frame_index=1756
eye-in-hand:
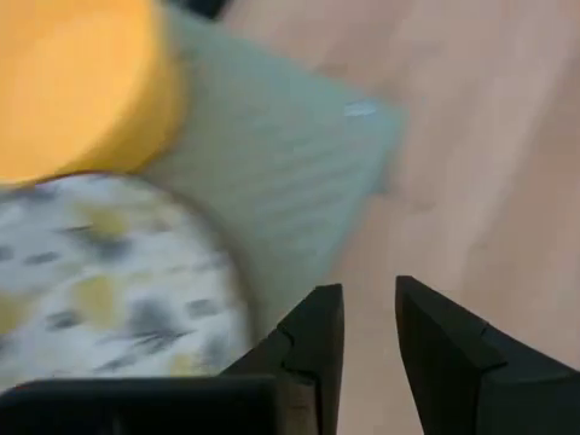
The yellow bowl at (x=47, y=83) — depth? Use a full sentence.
Measured from the camera, the yellow bowl at (x=47, y=83) is 19 centimetres away.
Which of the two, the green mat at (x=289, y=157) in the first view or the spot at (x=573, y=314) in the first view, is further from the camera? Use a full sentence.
Between the green mat at (x=289, y=157) in the first view and the spot at (x=573, y=314) in the first view, the more distant from the lens is the spot at (x=573, y=314) in the first view.
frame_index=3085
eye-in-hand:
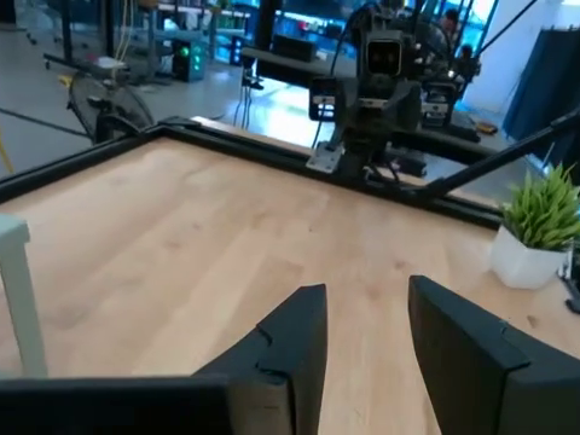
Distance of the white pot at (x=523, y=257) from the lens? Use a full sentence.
From the viewpoint of this photo, the white pot at (x=523, y=257) is 49 centimetres away.
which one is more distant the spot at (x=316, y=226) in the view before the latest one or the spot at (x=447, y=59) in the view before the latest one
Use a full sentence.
Between the spot at (x=316, y=226) in the view before the latest one and the spot at (x=447, y=59) in the view before the latest one, the object deeper in the scene is the spot at (x=447, y=59) in the view before the latest one.
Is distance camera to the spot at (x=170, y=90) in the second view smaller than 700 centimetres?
Yes
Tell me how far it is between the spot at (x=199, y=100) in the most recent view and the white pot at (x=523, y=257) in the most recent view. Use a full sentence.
The 3D distance between the spot at (x=199, y=100) in the most recent view and the white pot at (x=523, y=257) in the most recent view comes to 346 centimetres.
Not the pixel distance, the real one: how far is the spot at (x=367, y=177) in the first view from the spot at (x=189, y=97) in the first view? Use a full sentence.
Measured point to point, the spot at (x=367, y=177) in the first view and the spot at (x=189, y=97) in the first view are 10 centimetres apart.
